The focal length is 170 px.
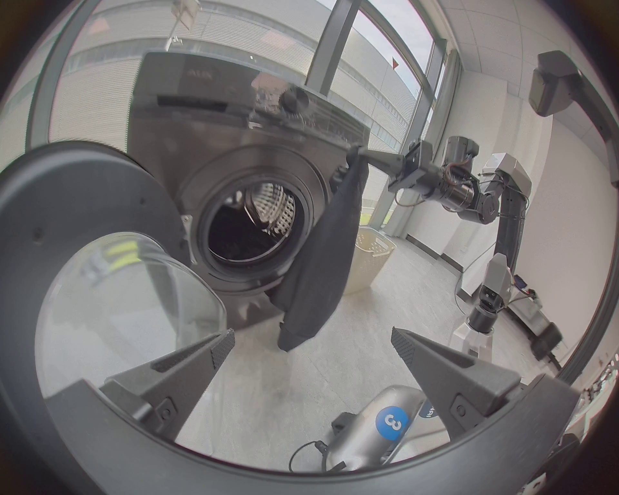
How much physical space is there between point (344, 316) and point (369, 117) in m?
1.564

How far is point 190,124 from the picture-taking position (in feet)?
0.668

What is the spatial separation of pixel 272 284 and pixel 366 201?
1710 mm

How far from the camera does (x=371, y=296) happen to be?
1.079m

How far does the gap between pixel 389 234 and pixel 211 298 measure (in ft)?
7.709

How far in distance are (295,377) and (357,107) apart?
1.724 metres

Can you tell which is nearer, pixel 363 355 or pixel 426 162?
pixel 426 162

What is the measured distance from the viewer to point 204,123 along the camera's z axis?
0.216 meters

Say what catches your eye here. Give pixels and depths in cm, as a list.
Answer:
- pale laundry basket (368, 254): 83.7 cm

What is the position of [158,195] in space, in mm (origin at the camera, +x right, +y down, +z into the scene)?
(-194, -67, 165)

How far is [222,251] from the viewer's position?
0.514 meters

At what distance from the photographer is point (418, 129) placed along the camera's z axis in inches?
57.29

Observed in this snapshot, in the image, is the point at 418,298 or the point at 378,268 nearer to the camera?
the point at 378,268

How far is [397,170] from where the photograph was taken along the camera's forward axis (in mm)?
229

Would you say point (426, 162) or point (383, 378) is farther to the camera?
point (383, 378)

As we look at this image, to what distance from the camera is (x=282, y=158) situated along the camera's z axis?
35.3cm

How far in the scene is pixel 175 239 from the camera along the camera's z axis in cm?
23.4

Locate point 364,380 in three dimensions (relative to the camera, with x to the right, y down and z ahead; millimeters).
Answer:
(241, 577, 583)
